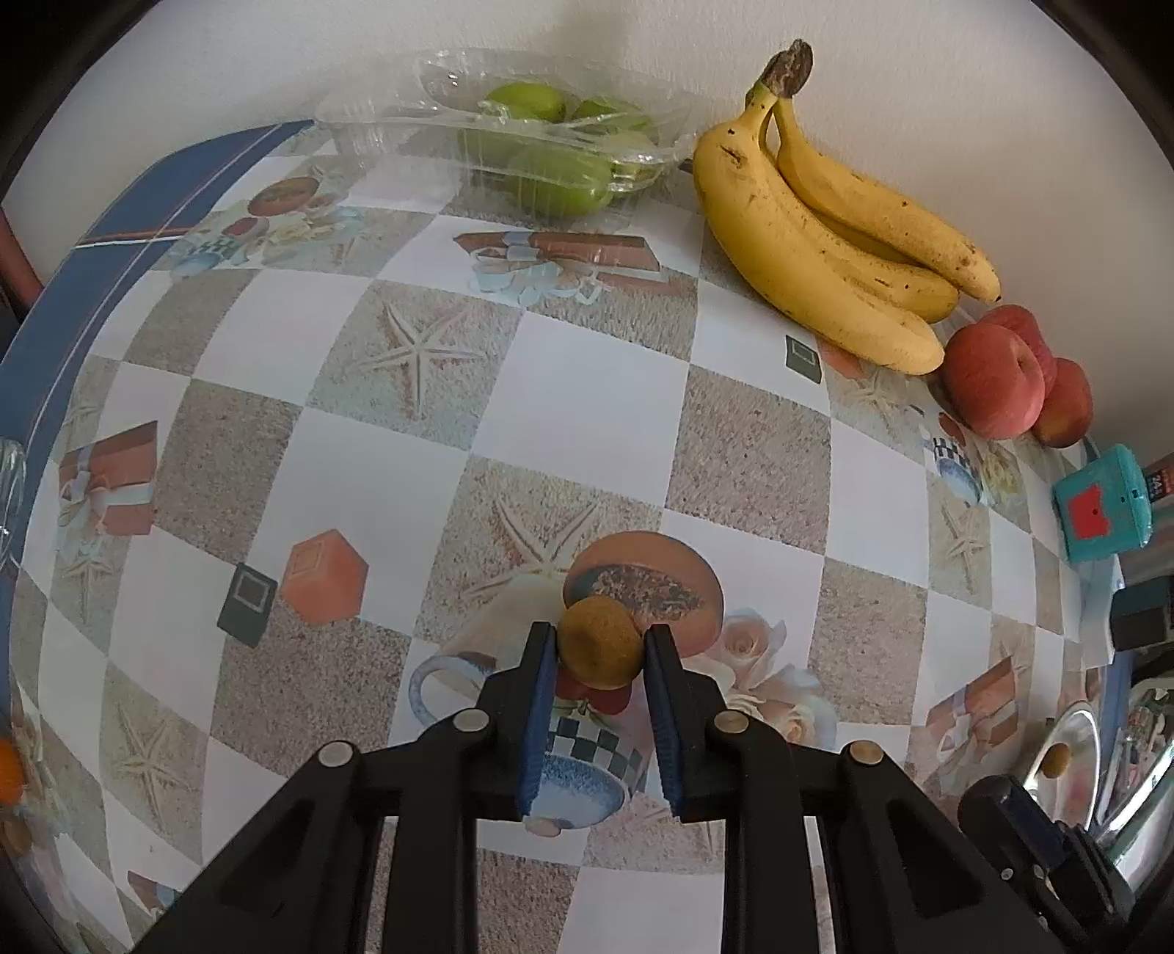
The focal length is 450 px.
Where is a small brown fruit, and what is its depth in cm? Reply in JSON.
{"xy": [601, 647], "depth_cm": 11.0}
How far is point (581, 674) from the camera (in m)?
0.114
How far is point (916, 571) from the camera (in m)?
0.162
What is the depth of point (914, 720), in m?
0.144
